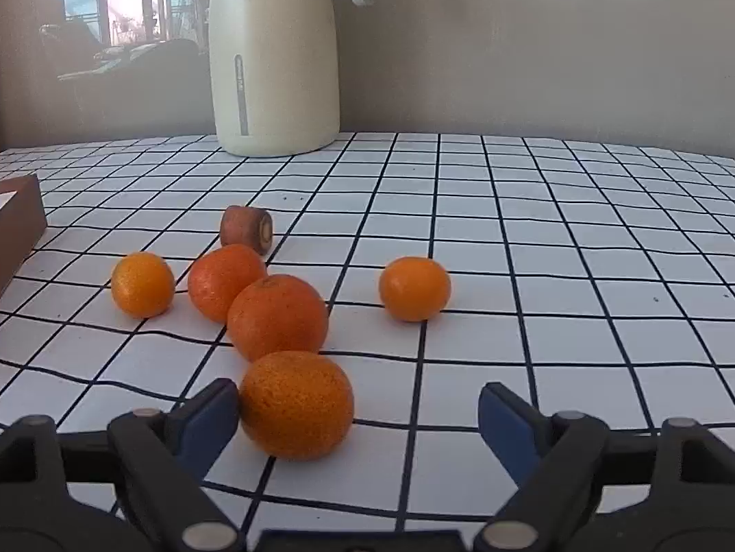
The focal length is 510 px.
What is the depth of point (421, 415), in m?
0.186
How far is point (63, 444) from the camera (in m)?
0.077
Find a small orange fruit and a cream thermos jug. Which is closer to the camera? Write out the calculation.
Small orange fruit: at (296, 396), depth ≈ 15.7 cm
Cream thermos jug: at (272, 25), depth ≈ 43.3 cm
Compare the depths: 15.7 < 43.3
Closer: small orange fruit
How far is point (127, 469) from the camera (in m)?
0.072
